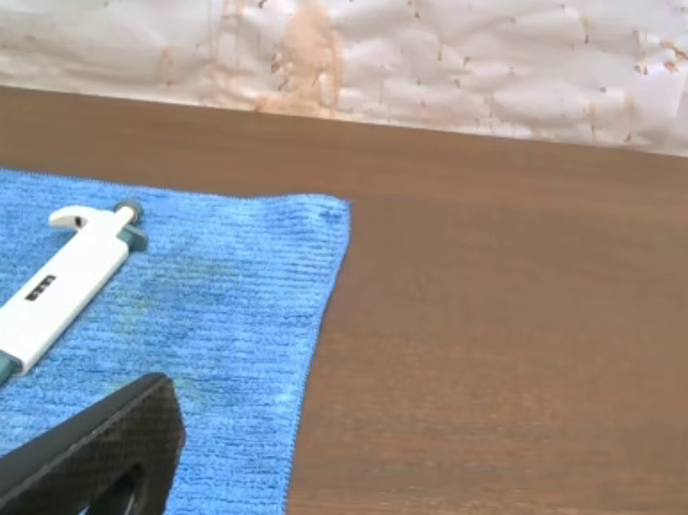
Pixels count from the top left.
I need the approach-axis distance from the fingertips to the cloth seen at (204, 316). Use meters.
~0.194 meters
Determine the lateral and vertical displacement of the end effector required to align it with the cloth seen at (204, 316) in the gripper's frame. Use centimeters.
14.2 centimeters left, 14.2 centimeters down
